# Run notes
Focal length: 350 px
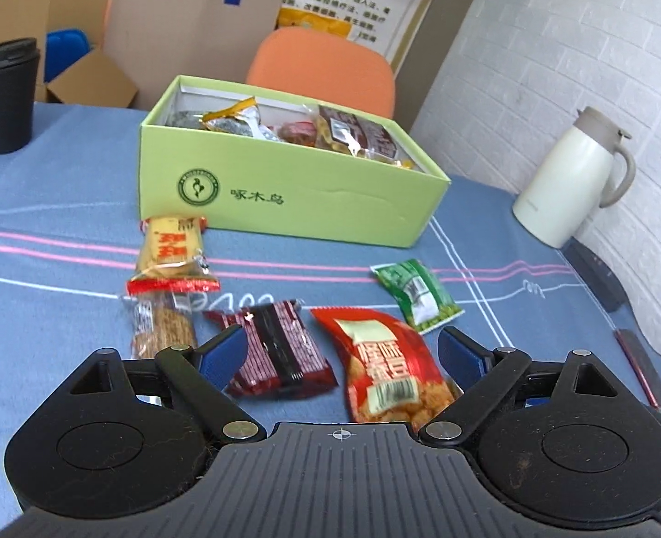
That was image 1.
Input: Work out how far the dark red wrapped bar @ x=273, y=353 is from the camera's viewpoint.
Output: approximately 199 mm
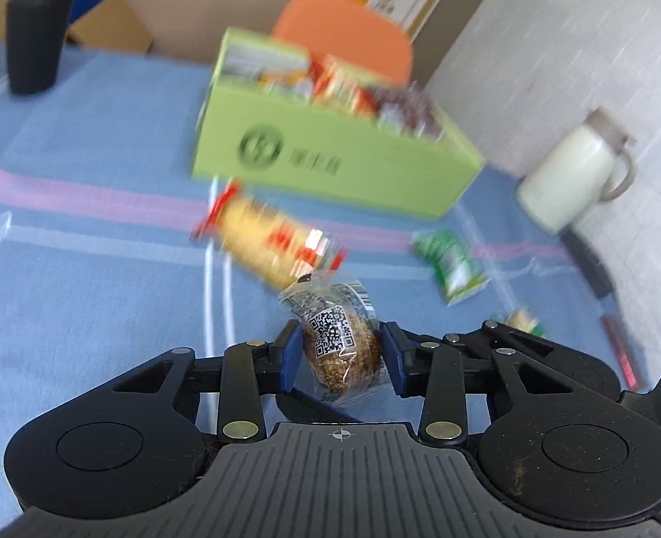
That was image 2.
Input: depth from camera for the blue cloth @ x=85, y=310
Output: approximately 163 mm
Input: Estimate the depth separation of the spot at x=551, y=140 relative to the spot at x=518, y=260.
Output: approximately 229 mm
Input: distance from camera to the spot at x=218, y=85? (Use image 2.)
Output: approximately 212 mm
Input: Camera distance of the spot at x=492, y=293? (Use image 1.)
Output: approximately 368 mm
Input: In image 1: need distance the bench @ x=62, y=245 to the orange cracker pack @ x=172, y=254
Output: approximately 119 mm
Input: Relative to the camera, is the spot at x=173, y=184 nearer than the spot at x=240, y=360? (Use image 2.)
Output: no
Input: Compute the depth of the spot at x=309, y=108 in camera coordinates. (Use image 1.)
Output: approximately 387 mm
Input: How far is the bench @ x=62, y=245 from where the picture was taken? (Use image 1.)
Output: approximately 216 mm
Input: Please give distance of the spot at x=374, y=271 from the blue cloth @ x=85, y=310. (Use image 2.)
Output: approximately 224 mm
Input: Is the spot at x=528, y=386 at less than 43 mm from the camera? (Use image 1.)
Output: no
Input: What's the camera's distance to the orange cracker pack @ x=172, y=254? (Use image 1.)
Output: approximately 200 mm
